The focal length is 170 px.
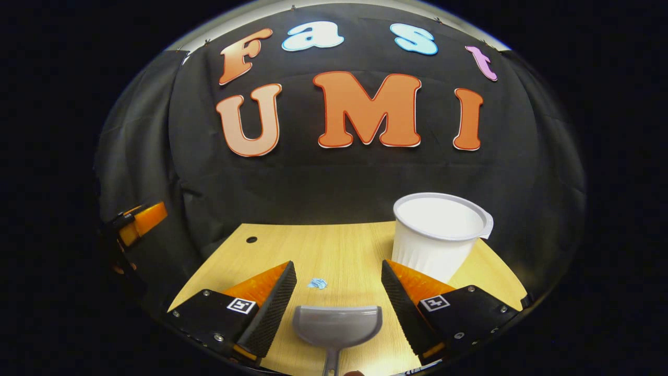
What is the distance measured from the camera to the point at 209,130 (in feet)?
1.636

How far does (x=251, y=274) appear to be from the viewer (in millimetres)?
402

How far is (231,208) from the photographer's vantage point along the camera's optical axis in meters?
0.654

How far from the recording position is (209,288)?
1.060 feet

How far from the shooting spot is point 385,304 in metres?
0.296

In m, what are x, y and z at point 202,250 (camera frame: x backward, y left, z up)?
(-0.652, 0.643, -0.266)

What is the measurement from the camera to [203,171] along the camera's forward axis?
57.6 cm

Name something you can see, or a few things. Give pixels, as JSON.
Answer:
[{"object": "smooth grey dustpan", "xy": [337, 324]}]

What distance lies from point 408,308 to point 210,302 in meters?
0.112

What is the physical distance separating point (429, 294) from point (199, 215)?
2.822 ft

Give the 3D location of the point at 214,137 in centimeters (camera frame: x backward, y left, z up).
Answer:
(-51.9, 46.4, 30.4)

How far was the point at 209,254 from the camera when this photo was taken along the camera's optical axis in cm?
66.9

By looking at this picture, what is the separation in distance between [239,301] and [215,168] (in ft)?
2.321

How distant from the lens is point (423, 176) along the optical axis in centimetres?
52.6
